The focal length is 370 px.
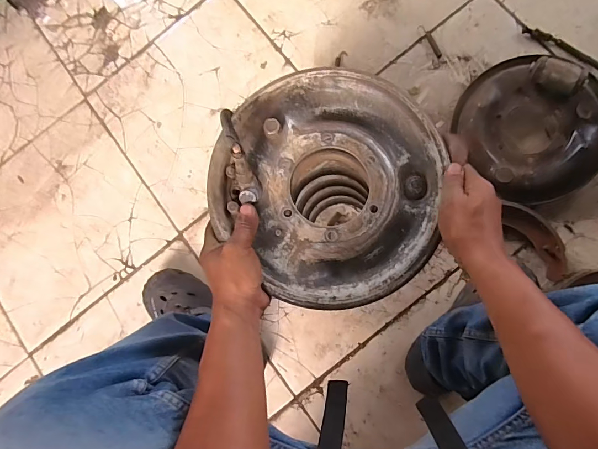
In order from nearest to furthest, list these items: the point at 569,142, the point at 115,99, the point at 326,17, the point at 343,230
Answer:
the point at 343,230
the point at 569,142
the point at 326,17
the point at 115,99

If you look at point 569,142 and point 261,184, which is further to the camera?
point 569,142

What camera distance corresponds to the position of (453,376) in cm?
51.9

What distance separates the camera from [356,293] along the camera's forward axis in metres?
0.402

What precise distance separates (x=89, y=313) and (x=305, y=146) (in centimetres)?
66.4

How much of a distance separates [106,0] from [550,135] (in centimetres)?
101.8

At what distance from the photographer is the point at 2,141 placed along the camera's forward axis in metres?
0.963

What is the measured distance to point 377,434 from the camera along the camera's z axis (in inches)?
25.16

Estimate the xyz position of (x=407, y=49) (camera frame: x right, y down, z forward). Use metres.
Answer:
(0.228, -0.358, 0.766)

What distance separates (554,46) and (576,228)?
0.361m

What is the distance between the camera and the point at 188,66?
0.876 meters

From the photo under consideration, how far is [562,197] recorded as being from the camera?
2.069 feet

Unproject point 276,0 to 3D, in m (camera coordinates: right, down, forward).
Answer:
(-0.041, -0.481, 0.844)

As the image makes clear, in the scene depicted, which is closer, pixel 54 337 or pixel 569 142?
pixel 569 142

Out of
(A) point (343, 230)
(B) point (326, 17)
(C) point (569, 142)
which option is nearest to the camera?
(A) point (343, 230)

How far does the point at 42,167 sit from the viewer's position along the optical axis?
91.5 cm

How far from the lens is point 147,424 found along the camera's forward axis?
1.076ft

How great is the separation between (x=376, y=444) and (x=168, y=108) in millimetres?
811

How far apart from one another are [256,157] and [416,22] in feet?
1.798

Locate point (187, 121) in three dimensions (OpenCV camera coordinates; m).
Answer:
(-0.235, -0.220, 0.852)

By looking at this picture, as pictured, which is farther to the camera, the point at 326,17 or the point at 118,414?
the point at 326,17

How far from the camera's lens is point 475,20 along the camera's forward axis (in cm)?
74.1

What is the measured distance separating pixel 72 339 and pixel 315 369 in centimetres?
52.7
